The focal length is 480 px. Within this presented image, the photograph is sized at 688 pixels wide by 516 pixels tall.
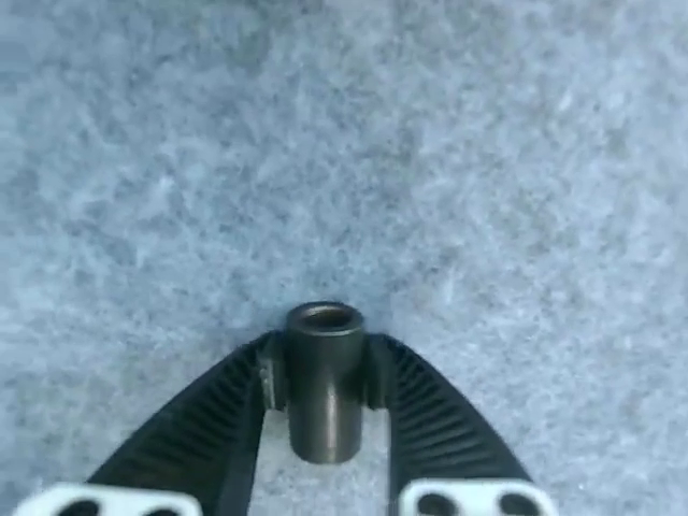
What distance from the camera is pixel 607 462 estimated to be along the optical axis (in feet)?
0.43

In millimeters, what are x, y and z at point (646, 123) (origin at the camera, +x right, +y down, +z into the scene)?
(62, -28, 102)

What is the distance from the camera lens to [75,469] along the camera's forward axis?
12.6 cm

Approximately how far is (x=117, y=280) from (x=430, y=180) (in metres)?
0.07

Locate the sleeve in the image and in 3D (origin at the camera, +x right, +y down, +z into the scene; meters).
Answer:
(325,376), at (-0.006, 0.026, 0.106)

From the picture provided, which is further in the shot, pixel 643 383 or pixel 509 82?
pixel 643 383

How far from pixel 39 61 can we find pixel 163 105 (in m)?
0.03

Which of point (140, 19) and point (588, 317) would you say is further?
point (588, 317)

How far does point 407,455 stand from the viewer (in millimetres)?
83

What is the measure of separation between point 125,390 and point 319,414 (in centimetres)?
4.9

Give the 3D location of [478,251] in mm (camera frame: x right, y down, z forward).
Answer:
(29, -2, 110)

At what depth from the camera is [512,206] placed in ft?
0.35

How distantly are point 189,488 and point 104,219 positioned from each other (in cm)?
6.0

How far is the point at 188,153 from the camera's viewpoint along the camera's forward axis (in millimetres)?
101

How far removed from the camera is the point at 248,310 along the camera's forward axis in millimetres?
113

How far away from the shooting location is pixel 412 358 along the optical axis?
10.7 centimetres

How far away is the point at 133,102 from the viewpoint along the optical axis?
9.8 centimetres
